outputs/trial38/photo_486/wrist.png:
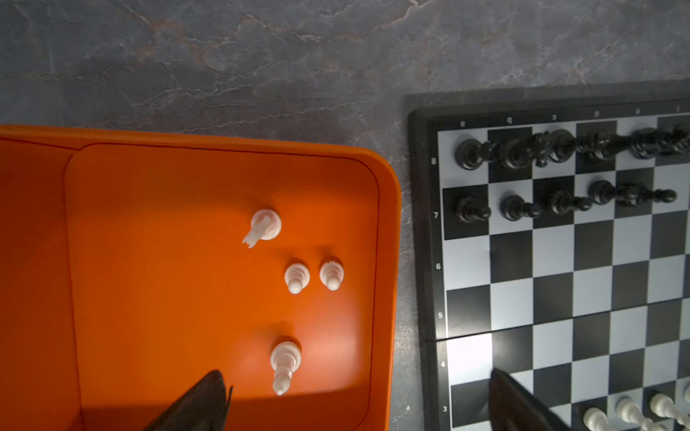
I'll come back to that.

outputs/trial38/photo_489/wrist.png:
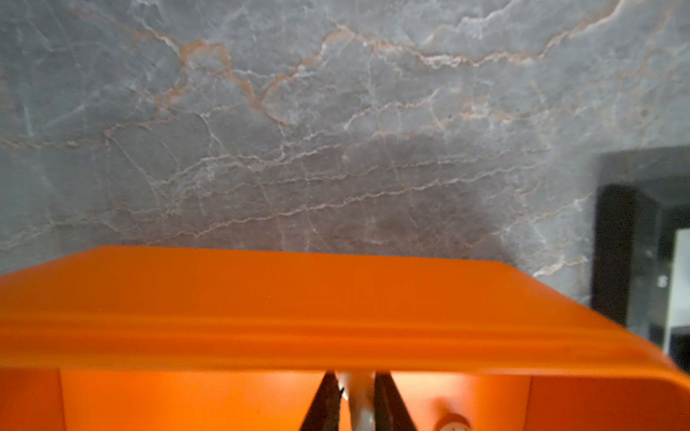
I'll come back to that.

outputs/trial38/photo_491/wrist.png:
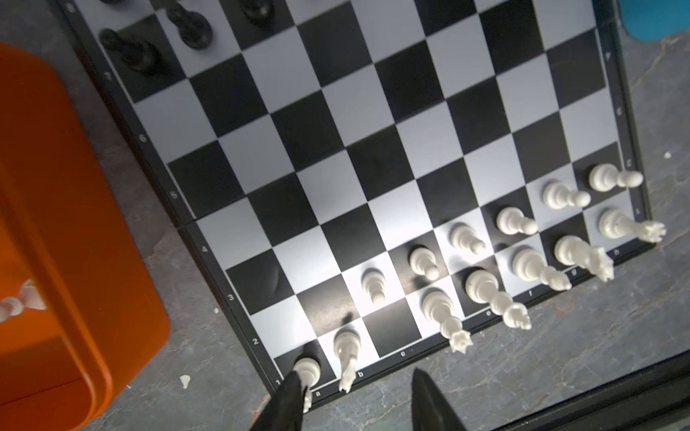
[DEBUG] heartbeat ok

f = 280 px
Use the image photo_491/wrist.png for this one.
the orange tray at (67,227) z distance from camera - 145 mm.
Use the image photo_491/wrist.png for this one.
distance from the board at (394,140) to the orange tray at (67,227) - 171 mm.
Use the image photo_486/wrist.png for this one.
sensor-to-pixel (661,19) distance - 195 mm.
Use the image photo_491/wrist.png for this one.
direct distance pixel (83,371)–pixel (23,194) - 79 mm.
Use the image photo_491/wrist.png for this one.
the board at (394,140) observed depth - 163 mm.
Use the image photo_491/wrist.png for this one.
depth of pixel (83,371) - 135 mm.
